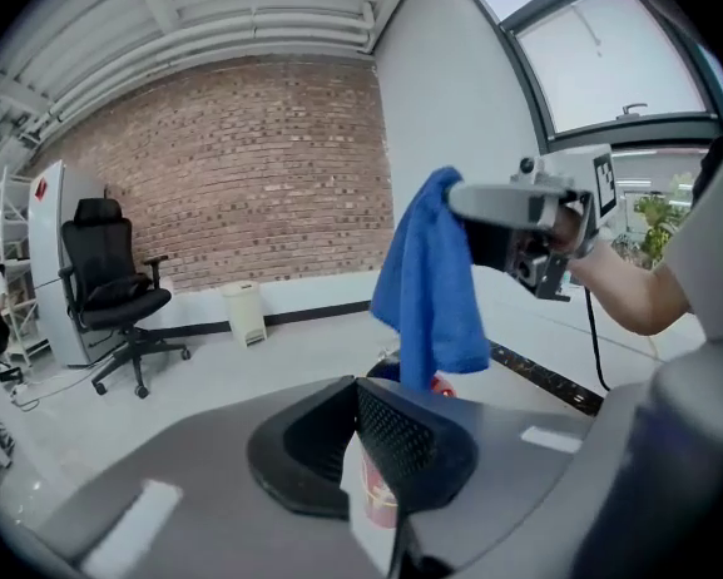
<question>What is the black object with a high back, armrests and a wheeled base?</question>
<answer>An office chair</answer>
<question>Please report the distance between the lens and the cloth near x=432, y=280. [cm] No need to be exact.</question>
<answer>14</answer>
<question>Find the depth of the surface at x=436, y=129. [cm] No need to be exact.</question>
<answer>97</answer>
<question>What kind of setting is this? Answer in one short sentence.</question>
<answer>It is an indoor room with a brick wall and a pale, shiny floor.</answer>
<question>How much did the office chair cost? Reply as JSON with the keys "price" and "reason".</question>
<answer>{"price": null, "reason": "The photo can't show what the chair cost."}</answer>
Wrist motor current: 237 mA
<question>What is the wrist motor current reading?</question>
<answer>237 mA</answer>
<question>Based on this photo, what's the distance between the surface at x=229, y=377 and the cloth near x=432, y=280? [cm] No need to be exact.</question>
<answer>106</answer>
<question>Is the surface at x=193, y=365 more than 200cm from where the picture was taken? Answer yes or no.</question>
<answer>no</answer>
